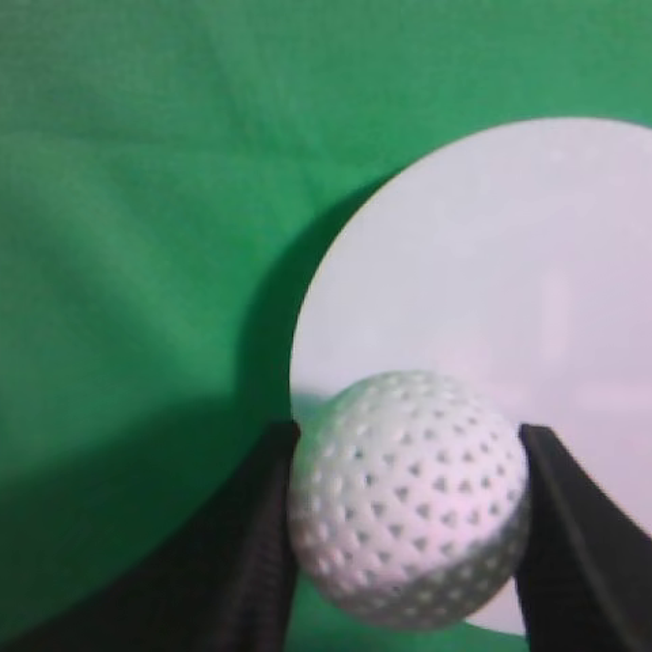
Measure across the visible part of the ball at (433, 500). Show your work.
True span ≈ 3.5 cm
Edges: (290, 500), (529, 500)
Apparent span = 529 - 290 = 239 px
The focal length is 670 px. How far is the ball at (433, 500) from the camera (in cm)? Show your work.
Distance = focal length * true span / apparent span = 670 * 3.5 / 239 = 9.8 cm
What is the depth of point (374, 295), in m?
0.160
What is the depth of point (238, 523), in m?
0.084
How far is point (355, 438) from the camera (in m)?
0.097
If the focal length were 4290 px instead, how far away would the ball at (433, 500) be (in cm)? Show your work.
Distance = focal length * true span / apparent span = 4290 * 3.5 / 239 = 62.8 cm
